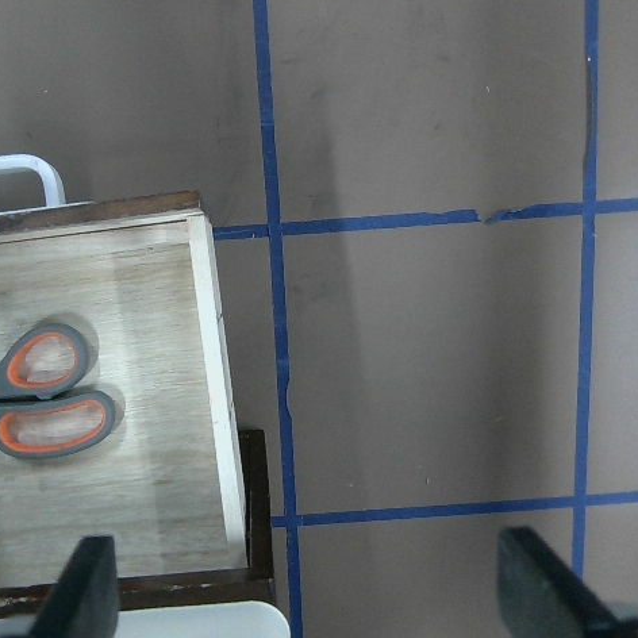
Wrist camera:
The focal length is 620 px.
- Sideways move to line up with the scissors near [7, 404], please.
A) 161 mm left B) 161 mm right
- A
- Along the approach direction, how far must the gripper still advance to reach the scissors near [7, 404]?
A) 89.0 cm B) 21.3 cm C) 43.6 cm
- B
